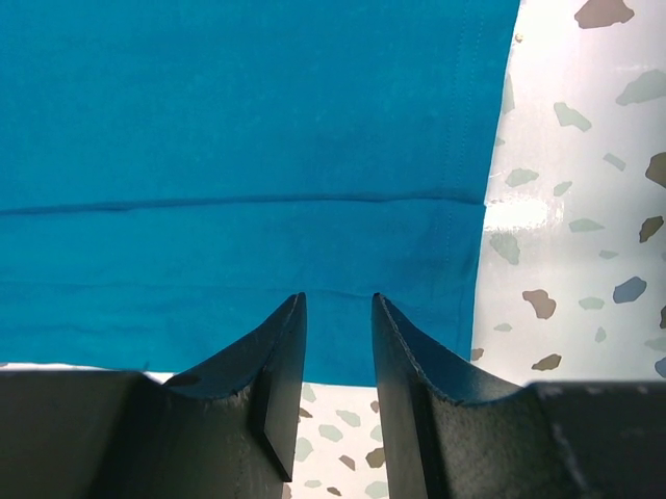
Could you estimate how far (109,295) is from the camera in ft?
0.773

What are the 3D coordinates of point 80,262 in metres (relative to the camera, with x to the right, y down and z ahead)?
(-0.148, 0.004, 0.230)

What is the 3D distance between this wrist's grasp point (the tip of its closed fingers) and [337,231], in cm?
6.3

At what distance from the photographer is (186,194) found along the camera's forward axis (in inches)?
8.25

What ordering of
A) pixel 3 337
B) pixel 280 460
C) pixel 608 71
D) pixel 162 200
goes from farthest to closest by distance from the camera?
pixel 3 337 → pixel 162 200 → pixel 608 71 → pixel 280 460

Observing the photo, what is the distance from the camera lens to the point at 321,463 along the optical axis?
26.2 cm

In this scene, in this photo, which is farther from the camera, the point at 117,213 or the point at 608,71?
the point at 117,213

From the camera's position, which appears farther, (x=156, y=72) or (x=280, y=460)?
(x=156, y=72)

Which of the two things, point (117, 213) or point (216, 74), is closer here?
point (216, 74)

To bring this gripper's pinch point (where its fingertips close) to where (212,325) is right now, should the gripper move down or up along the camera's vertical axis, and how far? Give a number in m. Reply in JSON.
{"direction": "down", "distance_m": 0.022}

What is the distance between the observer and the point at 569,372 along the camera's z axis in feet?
0.708

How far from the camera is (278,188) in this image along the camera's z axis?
20.2cm

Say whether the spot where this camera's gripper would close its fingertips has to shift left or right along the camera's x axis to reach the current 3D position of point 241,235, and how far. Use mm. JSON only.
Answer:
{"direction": "left", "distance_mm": 50}

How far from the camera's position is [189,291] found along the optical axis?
228mm

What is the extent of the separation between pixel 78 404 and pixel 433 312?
0.191 m

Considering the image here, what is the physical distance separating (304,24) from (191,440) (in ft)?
0.581

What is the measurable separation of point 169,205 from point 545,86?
18.7 centimetres

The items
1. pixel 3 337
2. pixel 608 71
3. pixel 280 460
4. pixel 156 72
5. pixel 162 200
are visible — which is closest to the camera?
pixel 280 460

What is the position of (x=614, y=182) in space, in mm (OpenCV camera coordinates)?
(122, -33, 181)

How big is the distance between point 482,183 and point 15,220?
9.94 inches

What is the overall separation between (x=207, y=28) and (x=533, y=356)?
226 millimetres

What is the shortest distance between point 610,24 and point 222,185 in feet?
0.597

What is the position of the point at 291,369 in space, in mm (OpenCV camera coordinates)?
(-13, 30, 108)

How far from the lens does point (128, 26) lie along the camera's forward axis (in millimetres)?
186

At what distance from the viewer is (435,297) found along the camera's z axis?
208mm

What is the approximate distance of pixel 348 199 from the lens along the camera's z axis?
19.9 cm

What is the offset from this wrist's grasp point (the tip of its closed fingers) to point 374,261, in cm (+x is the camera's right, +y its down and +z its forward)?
(1.8, -1.5, 5.7)
